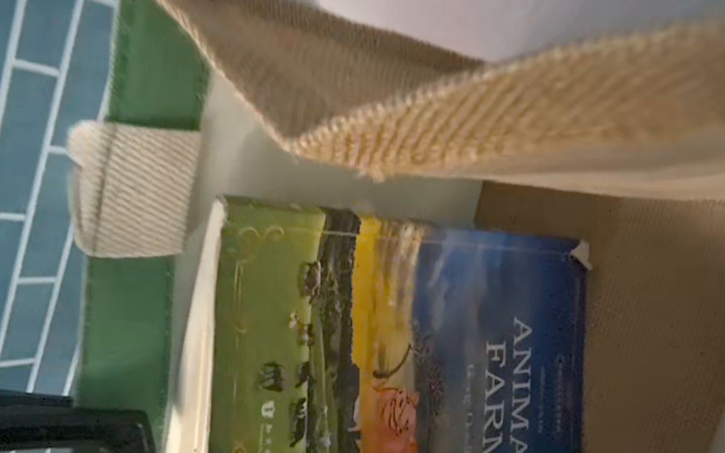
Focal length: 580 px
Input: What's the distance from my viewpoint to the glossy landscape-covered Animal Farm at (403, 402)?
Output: about 21.5 cm
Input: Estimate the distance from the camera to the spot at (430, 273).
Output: about 22.5 cm
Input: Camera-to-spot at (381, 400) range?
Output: about 20.8 cm
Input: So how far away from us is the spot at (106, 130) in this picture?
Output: about 16.0 cm
